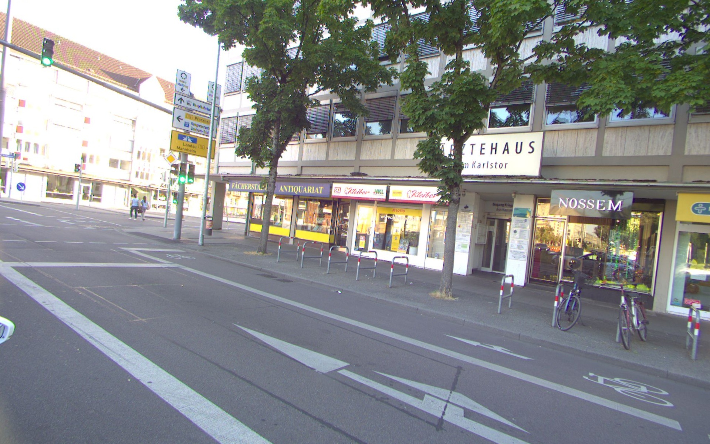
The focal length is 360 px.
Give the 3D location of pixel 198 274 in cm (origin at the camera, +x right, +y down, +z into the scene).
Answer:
(-376, 98, 867)

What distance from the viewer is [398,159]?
1498 cm

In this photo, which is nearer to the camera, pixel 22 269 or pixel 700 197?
pixel 22 269

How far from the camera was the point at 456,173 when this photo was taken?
29.3 feet

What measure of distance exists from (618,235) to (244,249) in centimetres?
1306

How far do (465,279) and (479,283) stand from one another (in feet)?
2.29

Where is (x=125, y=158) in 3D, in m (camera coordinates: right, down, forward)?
(-34.11, -10.44, 53.83)

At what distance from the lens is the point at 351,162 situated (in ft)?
53.9

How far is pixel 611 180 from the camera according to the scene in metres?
10.8

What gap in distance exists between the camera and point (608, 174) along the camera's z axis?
1085 cm

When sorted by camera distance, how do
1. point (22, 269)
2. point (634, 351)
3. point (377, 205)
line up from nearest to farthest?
point (634, 351), point (22, 269), point (377, 205)

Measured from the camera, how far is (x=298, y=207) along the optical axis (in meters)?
18.3

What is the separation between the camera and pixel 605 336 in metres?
6.95

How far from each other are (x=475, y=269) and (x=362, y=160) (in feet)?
21.6

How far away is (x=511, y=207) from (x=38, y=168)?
5462 centimetres

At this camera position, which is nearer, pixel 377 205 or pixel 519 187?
pixel 519 187

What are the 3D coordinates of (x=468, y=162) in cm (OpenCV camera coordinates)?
(354, -210, 1151)

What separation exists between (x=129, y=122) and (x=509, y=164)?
60.9 m

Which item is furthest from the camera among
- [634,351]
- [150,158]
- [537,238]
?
[150,158]

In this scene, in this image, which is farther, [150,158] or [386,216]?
[150,158]

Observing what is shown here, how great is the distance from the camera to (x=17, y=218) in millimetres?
16555

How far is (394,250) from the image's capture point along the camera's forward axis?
1553 cm

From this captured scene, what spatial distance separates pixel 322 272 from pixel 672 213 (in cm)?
978
